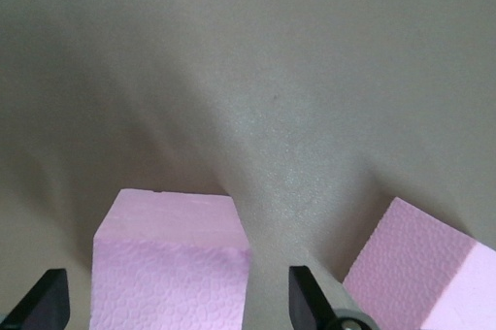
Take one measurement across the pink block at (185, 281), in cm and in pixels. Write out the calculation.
Physical size ≈ 5.8 cm
Endpoints: (93, 277), (246, 284)
Apparent size = sqrt((246 - 93)^2 + (284 - 277)^2) = 153 px
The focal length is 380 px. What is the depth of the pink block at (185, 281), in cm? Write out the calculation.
Distance from the camera = focal length * physical size / apparent size = 380 * 5.8 / 153 = 14.4 cm
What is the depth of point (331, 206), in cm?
20.8
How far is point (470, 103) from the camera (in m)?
0.204
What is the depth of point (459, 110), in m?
0.204
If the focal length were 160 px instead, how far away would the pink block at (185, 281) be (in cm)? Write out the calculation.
Distance from the camera = focal length * physical size / apparent size = 160 * 5.8 / 153 = 6.1 cm
